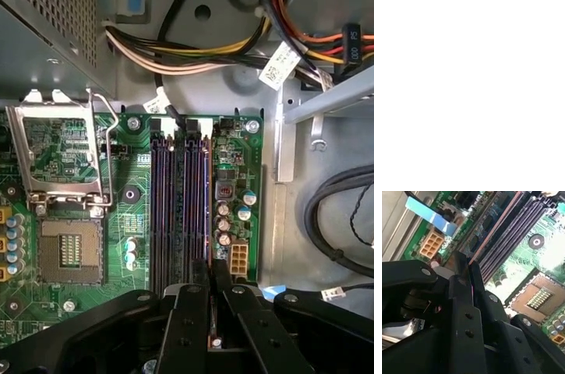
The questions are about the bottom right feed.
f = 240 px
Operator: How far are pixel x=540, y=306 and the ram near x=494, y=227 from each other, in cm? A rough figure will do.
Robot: 9 centimeters
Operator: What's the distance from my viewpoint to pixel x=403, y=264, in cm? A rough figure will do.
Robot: 11 centimeters
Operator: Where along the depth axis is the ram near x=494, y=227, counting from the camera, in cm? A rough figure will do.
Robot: 17 centimeters
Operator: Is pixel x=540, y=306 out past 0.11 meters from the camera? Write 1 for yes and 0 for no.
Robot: 1
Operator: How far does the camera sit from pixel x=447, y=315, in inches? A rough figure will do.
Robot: 4 inches
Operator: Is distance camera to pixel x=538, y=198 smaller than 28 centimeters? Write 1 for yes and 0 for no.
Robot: 1
